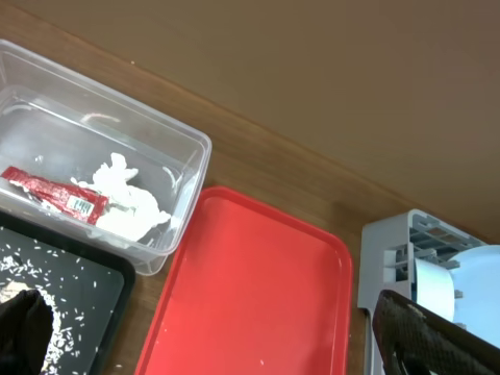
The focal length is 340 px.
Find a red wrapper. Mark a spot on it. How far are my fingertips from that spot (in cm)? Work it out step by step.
Where the fingertips would meet: at (209, 307), depth ≈ 9.5 cm
Red wrapper: at (77, 201), depth ≈ 44.3 cm
Forward = object depth − fingertip depth = 44.3 − 9.5 = 34.8 cm
Right of the fingertips ≈ -17.7 cm
Down from the fingertips ≈ -1.6 cm
Distance = √(forward² + right² + down²) = √(34.8² + (-17.7)² + (-1.6)²) = 39.1 cm
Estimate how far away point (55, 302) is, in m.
0.417
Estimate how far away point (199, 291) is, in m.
0.485
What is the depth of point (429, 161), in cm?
63.2
